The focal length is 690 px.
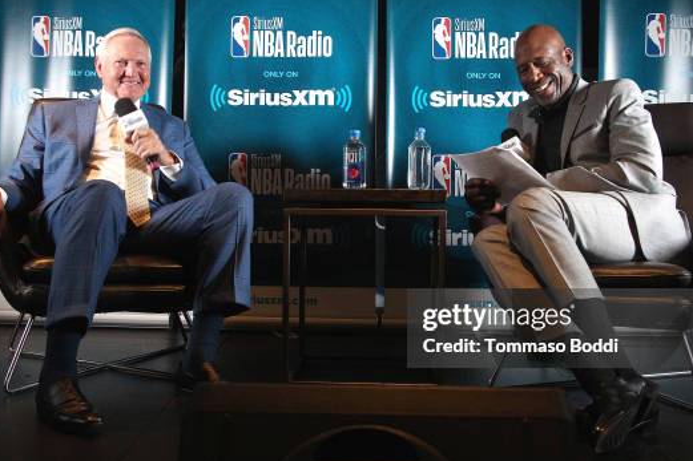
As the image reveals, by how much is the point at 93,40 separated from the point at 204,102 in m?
0.60

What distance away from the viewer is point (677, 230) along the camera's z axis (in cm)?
207

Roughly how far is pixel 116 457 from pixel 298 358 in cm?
125

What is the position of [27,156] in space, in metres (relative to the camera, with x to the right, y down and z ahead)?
(-1.04, -0.24, 2.25)

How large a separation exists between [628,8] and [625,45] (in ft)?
0.56

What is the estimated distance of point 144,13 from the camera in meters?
3.24

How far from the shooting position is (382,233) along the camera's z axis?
320 cm

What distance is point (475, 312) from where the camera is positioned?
333 centimetres

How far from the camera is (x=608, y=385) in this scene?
5.39ft

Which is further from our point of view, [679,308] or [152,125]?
[152,125]

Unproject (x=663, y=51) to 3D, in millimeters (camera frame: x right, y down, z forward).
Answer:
(1438, -816, 3186)

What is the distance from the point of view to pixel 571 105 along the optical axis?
7.68ft

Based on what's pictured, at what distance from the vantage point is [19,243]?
2.03m

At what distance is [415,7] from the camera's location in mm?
3229

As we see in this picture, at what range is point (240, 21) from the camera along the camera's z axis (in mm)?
3242

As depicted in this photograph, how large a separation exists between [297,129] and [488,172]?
51.0 inches

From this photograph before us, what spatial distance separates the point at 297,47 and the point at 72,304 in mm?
1879

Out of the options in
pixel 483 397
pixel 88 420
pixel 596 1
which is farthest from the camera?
pixel 596 1

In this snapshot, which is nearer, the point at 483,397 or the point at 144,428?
the point at 483,397

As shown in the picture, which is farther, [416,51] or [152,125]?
[416,51]

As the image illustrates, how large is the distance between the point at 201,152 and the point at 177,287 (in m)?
1.35

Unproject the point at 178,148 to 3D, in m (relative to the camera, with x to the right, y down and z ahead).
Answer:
(-0.58, -0.28, 2.38)

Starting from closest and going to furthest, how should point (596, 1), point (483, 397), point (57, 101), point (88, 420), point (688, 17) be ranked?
1. point (483, 397)
2. point (88, 420)
3. point (57, 101)
4. point (688, 17)
5. point (596, 1)
